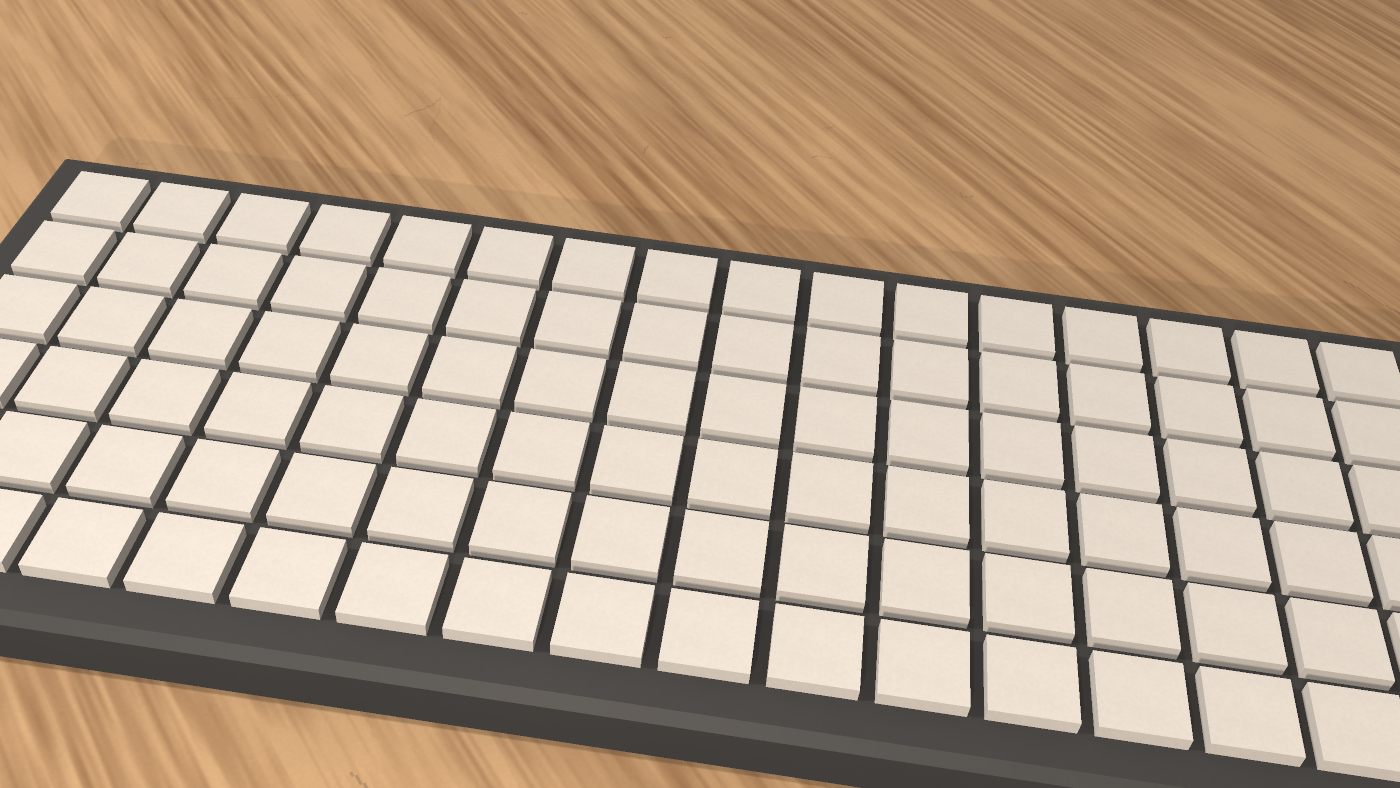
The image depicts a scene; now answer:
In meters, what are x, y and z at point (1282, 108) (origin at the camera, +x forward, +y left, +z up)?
(0.425, -0.171, 0.084)

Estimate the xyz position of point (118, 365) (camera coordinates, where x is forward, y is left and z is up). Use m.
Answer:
(0.292, 0.117, 0.006)

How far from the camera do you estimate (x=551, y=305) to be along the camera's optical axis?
0.314 metres

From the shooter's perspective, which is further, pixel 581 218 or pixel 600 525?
pixel 581 218

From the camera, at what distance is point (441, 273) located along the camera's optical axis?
1.057 feet

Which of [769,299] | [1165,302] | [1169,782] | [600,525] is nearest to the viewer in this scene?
[1169,782]

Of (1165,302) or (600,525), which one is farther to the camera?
(1165,302)

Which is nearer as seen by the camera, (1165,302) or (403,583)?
(403,583)

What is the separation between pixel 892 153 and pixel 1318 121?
13.1 cm

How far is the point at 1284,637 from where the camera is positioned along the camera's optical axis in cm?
26.7

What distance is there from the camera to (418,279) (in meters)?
0.317

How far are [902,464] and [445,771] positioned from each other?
4.20 inches

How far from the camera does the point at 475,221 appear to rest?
33.8cm

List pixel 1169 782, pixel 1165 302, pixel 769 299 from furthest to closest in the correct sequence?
pixel 1165 302, pixel 769 299, pixel 1169 782

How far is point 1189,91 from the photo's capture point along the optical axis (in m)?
0.428

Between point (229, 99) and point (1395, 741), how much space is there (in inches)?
12.44

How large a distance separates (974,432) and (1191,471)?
0.143ft

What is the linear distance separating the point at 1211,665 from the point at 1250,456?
57 millimetres

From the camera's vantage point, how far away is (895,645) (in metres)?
0.256

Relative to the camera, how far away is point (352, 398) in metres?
0.290

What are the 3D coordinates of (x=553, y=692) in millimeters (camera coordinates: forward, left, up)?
(248, 25, -51)

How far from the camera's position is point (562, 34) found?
0.426 meters

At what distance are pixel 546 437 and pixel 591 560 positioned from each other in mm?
32
